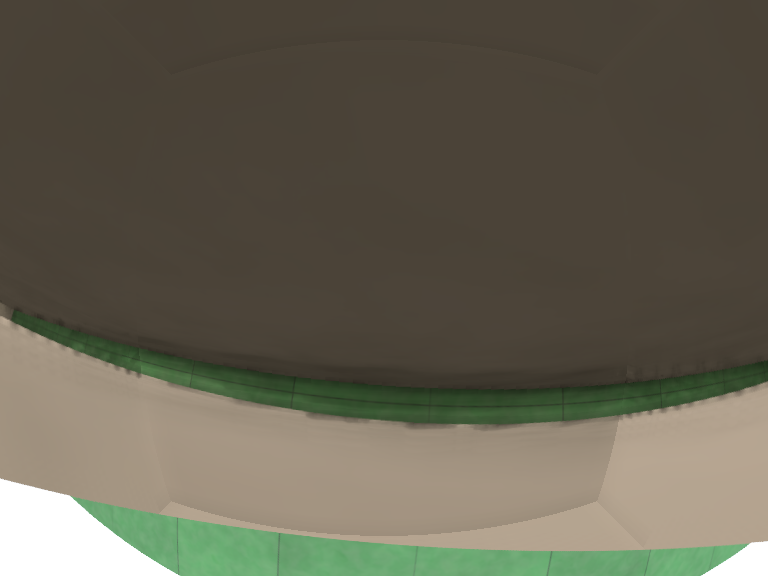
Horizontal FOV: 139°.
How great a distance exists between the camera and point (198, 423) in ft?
0.179

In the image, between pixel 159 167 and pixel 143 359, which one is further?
pixel 143 359

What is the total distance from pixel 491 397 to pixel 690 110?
2.818 feet

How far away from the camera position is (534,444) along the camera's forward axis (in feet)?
0.266

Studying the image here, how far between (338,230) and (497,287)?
0.119 metres

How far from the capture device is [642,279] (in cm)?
17.8

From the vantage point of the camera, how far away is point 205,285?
0.856 ft

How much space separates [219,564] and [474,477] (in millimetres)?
1204

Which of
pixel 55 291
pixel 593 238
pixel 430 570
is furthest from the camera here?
pixel 430 570

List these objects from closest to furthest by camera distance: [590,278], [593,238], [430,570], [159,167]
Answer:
[159,167], [593,238], [590,278], [430,570]

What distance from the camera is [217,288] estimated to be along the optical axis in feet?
0.869

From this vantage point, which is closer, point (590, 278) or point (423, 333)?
point (590, 278)

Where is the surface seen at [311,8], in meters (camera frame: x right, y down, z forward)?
(-0.020, -0.076, 0.061)

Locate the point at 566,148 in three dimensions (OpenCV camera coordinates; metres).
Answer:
(0.069, -0.052, 0.097)

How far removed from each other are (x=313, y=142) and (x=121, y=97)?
0.087 meters

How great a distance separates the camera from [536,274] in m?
0.190

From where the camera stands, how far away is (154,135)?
3.95 inches

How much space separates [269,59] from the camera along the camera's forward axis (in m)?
0.076

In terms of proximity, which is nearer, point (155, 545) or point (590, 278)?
point (590, 278)

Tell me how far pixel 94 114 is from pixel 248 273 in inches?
6.37

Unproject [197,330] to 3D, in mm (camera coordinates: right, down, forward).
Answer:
(-309, 70, 458)

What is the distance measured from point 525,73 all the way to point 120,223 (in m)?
0.248

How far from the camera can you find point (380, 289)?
0.770 ft
